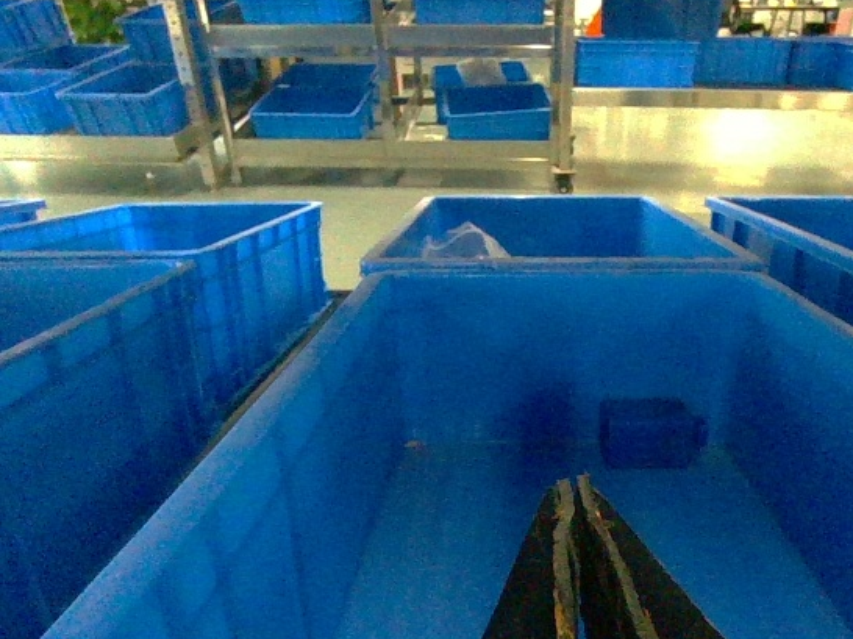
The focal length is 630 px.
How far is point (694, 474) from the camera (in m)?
0.52
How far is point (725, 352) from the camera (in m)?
0.53
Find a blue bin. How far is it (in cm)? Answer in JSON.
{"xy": [613, 238], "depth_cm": 97.8}
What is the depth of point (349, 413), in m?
0.40
